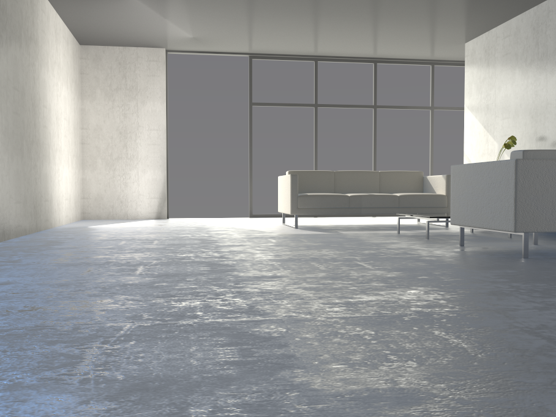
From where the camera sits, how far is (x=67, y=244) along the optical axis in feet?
13.6

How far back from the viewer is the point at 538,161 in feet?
10.7

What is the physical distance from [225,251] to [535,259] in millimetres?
1905

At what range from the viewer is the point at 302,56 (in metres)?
8.38

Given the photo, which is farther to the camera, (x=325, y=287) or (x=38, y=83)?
(x=38, y=83)

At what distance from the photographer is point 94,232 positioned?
17.6 ft

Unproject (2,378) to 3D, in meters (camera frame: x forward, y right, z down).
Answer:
(1.15, -0.59, 0.37)

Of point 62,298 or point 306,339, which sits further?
point 62,298

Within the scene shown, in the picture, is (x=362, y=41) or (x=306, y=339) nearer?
(x=306, y=339)

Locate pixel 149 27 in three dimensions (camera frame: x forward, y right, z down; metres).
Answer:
(6.90, -1.64, -2.31)

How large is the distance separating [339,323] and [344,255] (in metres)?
1.77

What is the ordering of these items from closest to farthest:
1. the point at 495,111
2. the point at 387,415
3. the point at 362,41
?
1. the point at 387,415
2. the point at 495,111
3. the point at 362,41

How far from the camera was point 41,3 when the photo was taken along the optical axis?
18.5ft

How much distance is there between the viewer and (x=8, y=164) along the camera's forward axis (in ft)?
14.8

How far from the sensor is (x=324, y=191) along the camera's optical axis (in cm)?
654

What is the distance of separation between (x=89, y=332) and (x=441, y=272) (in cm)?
178

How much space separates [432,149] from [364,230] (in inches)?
149

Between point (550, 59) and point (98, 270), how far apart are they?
5.41 metres

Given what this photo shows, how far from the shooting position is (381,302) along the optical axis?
198 centimetres

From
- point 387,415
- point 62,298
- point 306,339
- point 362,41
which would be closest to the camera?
point 387,415

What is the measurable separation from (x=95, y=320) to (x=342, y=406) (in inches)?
37.8

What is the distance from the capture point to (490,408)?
1.01 meters

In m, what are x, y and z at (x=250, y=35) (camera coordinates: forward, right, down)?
(7.32, -0.37, -2.32)
